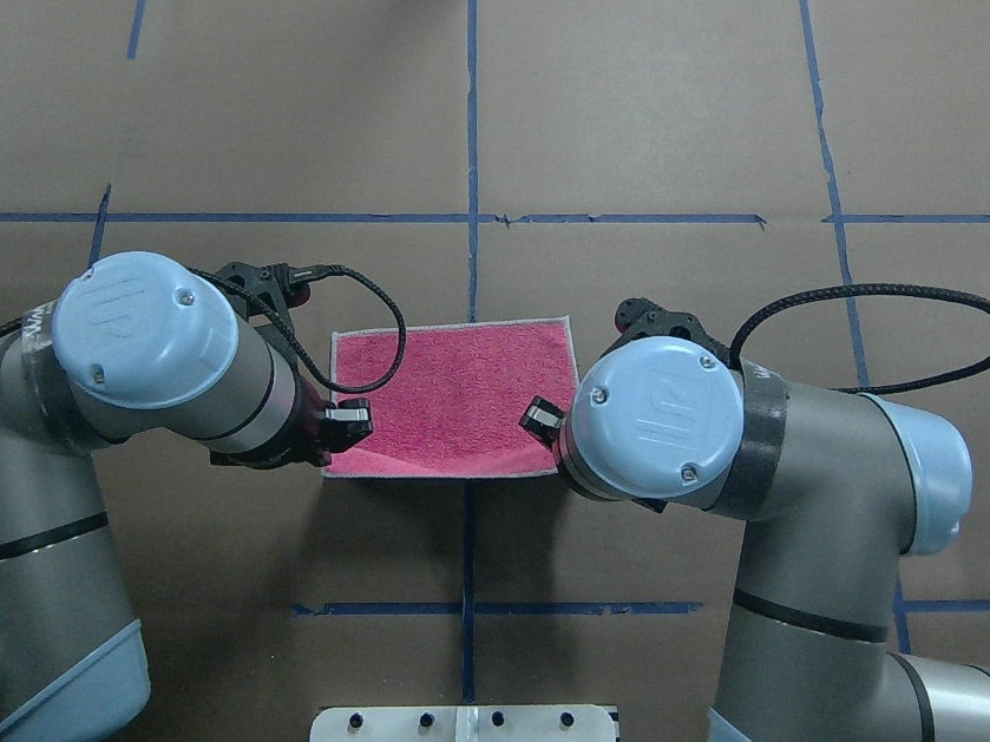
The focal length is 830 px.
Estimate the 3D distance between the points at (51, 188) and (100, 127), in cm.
8.8
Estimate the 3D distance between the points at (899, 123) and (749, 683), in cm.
75.3
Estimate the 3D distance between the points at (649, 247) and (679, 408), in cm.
52.5
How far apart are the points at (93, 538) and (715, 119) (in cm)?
76.9
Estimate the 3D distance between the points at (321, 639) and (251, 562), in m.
0.096
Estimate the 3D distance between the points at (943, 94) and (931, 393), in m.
0.370
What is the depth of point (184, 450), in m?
0.803
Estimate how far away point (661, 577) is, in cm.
76.7
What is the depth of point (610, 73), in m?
0.971
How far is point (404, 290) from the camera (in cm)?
86.6
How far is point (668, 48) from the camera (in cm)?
97.9
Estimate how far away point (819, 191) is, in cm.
90.9
